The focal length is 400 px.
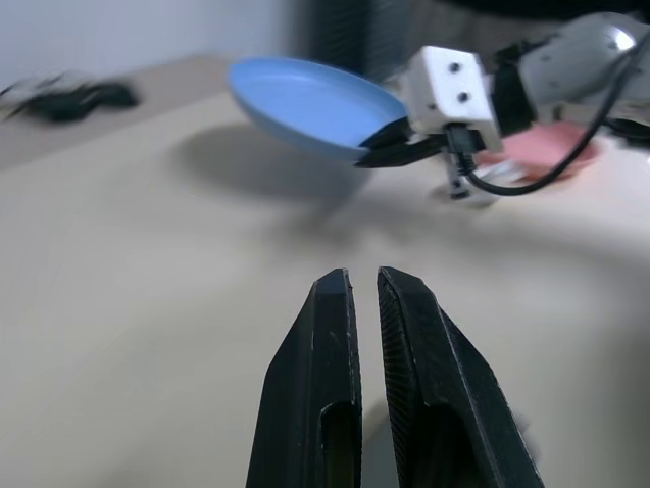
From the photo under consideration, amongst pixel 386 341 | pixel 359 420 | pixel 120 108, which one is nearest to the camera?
pixel 359 420

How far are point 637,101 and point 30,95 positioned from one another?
639 mm

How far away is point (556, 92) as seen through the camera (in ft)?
0.872

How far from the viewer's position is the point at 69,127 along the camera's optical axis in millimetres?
478

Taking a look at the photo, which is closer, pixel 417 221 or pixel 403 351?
pixel 403 351

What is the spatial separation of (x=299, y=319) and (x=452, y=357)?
2.8 cm

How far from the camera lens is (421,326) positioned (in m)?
0.070

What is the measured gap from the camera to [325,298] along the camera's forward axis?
0.253 ft

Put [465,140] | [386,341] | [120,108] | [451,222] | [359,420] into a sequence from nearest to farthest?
[359,420] → [386,341] → [465,140] → [451,222] → [120,108]

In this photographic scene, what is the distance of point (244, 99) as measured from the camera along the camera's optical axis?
31.5cm

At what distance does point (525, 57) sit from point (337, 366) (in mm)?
294

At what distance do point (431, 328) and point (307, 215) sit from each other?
11.09 inches

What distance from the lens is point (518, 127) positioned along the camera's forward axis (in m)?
0.286

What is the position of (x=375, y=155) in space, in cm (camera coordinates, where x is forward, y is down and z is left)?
(30.9, -6.8, -3.8)

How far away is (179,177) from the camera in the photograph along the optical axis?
389 millimetres

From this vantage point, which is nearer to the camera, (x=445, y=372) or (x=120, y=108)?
(x=445, y=372)

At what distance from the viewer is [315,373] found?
0.061 m

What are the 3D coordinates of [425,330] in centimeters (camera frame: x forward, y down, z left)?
(6.9, 1.5, -1.7)

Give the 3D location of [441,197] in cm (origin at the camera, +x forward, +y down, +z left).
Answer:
(39.1, -4.5, -11.3)

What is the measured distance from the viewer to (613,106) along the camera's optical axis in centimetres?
25.6

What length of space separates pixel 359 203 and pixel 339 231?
0.052 meters

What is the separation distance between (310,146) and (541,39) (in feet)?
0.588

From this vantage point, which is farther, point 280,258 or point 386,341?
point 280,258
